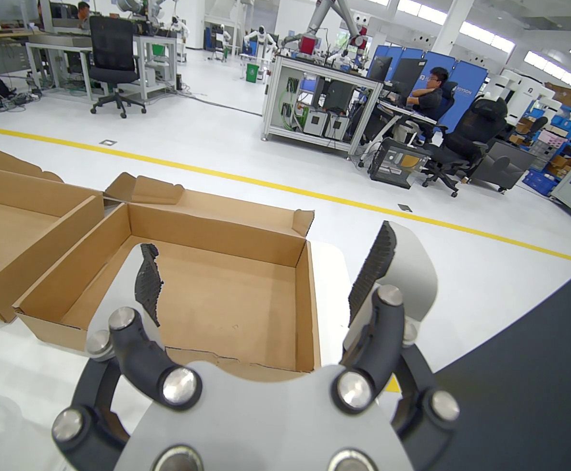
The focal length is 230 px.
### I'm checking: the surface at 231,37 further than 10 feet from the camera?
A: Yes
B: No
A: Yes

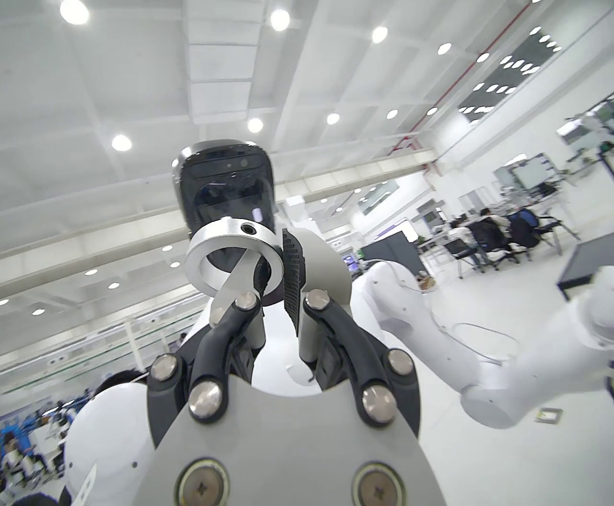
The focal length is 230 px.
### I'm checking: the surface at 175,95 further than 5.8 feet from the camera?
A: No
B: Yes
B: Yes

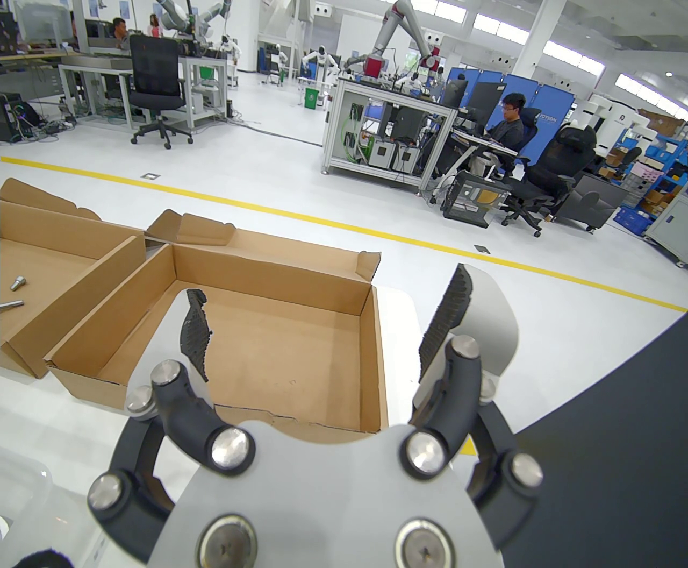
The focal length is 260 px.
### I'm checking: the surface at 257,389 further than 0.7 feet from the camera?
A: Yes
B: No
A: Yes

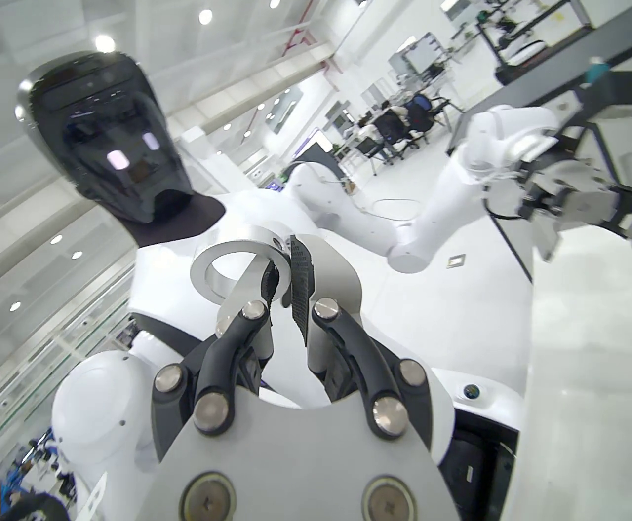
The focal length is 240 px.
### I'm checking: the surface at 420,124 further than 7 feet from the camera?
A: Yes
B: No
A: Yes

